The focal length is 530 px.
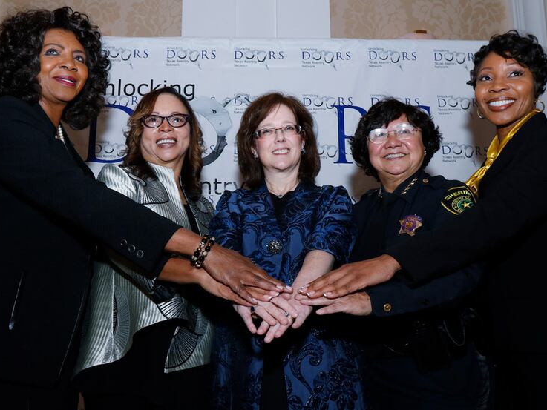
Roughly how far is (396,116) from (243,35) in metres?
1.79

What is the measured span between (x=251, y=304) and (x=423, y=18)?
3015 mm

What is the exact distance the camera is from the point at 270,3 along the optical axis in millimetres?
3689

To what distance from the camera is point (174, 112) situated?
2332mm

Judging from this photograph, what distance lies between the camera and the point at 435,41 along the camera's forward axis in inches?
128

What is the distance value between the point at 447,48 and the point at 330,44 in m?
0.71

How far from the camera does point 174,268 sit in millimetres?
1673

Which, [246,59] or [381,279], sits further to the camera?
[246,59]

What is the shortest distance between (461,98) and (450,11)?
105 cm

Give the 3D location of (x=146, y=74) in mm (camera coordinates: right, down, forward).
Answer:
(-753, -775, 3191)

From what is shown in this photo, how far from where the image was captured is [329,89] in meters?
3.20

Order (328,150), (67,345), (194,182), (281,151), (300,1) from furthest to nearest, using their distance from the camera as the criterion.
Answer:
(300,1), (328,150), (194,182), (281,151), (67,345)

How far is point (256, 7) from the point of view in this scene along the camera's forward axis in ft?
12.1

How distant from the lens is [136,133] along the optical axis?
90.3 inches

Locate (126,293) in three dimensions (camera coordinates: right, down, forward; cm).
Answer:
(-51, 31, 188)

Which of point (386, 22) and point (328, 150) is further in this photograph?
point (386, 22)

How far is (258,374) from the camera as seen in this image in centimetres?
172

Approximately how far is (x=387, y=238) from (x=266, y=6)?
2354mm

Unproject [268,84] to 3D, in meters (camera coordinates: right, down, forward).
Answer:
(-0.03, -0.72, 3.20)

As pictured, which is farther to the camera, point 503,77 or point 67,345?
point 503,77

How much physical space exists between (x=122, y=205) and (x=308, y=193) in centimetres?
70

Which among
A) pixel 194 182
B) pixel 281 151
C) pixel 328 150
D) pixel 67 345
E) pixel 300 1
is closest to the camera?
pixel 67 345

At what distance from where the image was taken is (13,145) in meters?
1.58
